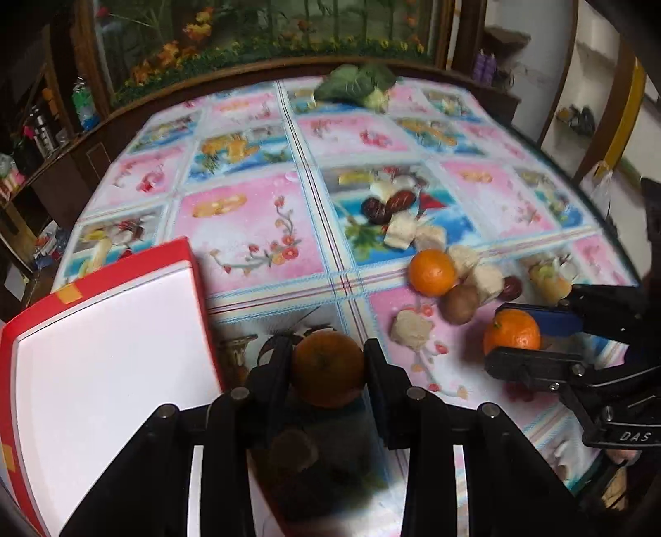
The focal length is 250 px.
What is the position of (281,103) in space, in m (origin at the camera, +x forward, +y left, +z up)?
(0.366, 0.082, 0.311)

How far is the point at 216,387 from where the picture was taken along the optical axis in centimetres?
12.3

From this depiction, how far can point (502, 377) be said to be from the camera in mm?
98

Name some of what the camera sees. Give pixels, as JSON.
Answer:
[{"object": "flower mural", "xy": [264, 32]}, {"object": "red-rimmed white box", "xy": [103, 359]}]

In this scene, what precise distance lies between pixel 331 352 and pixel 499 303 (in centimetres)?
13.9

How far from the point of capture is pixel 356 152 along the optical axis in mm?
265

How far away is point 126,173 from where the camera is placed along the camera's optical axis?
25.4cm

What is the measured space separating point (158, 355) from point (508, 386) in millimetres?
226

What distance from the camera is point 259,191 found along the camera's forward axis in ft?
0.731

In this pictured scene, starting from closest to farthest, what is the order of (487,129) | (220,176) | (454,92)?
(220,176)
(487,129)
(454,92)

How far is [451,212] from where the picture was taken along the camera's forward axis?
213 millimetres

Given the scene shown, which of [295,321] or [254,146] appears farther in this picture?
[254,146]

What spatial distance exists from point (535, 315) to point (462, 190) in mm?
169

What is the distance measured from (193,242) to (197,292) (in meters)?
0.075

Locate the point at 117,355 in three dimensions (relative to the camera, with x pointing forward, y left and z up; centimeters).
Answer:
(12.4, 14.4, -5.2)

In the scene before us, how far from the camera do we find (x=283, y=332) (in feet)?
0.488

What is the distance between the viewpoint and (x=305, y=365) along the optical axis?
0.344 feet

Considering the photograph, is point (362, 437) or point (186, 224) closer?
point (362, 437)
